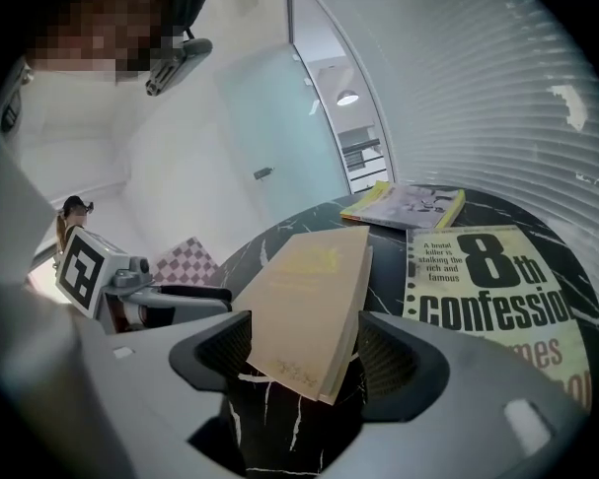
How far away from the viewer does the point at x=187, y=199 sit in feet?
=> 5.1
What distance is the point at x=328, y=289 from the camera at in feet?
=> 0.4
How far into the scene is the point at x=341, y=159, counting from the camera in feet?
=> 4.7
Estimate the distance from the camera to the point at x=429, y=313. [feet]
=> 0.3
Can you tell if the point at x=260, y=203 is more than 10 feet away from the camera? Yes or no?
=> no
